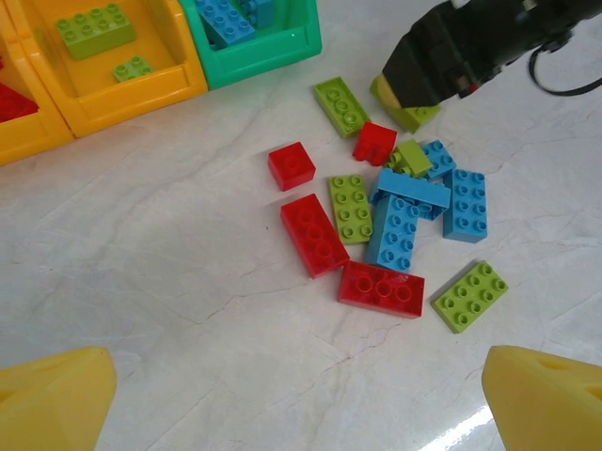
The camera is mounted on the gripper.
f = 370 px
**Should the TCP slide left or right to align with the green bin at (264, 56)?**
left

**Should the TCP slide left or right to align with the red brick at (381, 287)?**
right

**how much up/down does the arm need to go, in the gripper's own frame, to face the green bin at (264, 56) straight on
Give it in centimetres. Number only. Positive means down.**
-6.5

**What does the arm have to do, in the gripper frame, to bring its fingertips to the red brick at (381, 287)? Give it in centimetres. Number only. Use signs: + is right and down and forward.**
(6.8, 10.0, 17.5)

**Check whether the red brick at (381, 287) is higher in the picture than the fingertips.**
yes

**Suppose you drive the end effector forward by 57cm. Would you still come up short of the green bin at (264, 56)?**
no

